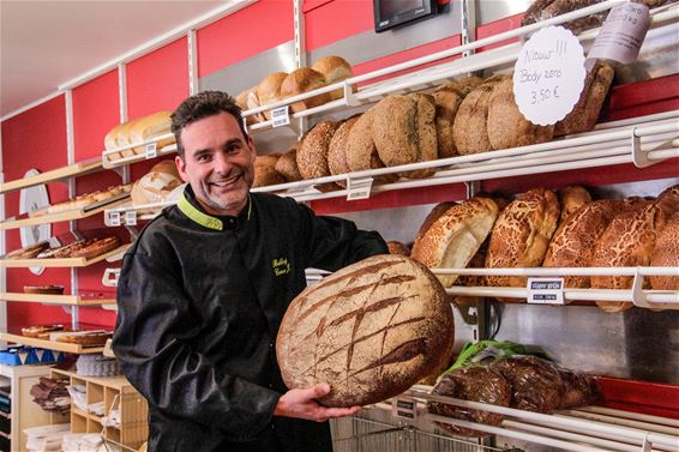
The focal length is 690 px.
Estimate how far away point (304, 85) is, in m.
2.520
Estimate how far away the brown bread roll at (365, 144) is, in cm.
211.3
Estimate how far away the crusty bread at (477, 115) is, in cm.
189.7
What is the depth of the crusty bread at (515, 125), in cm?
175.0
